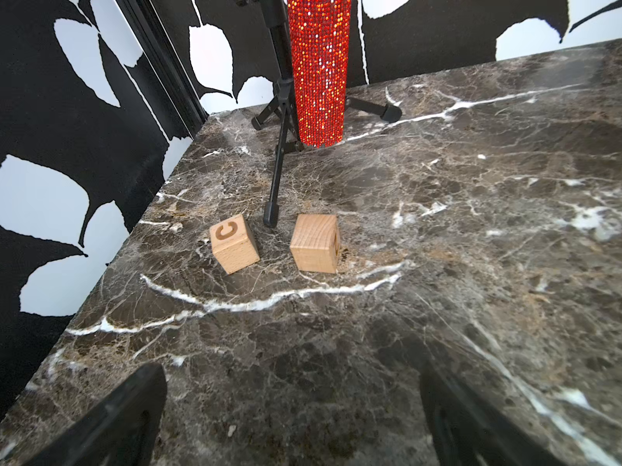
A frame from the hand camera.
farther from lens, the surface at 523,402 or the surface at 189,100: The surface at 189,100.
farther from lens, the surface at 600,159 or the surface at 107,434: The surface at 600,159.
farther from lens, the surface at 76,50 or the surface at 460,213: The surface at 76,50.
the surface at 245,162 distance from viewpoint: 31.6 cm.
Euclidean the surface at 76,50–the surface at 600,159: 50.5 cm.
